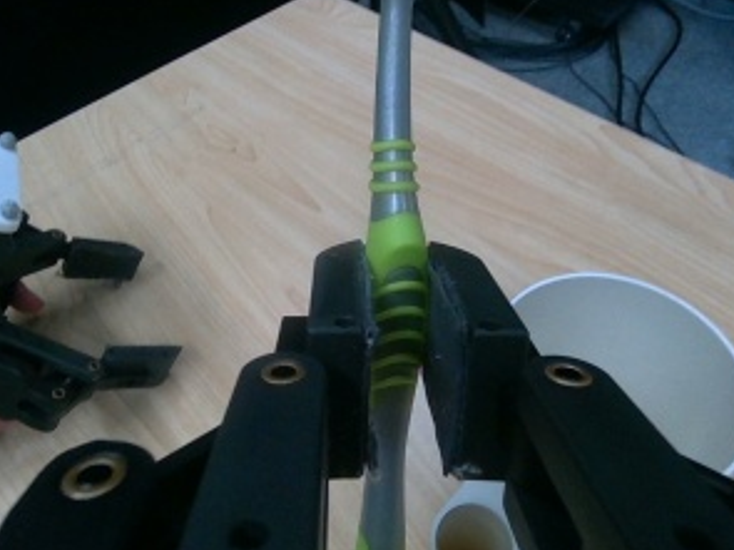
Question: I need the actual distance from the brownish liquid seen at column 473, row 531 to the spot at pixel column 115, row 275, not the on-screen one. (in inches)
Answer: 9.9 inches

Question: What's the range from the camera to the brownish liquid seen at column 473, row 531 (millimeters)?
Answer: 153 millimeters

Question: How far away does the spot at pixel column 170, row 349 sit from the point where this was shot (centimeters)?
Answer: 26.6 centimeters

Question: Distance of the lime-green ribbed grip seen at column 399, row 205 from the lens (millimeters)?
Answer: 99 millimeters

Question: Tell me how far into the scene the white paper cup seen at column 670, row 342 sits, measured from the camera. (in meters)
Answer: 0.190 meters

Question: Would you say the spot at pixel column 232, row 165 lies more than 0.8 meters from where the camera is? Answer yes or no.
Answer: no

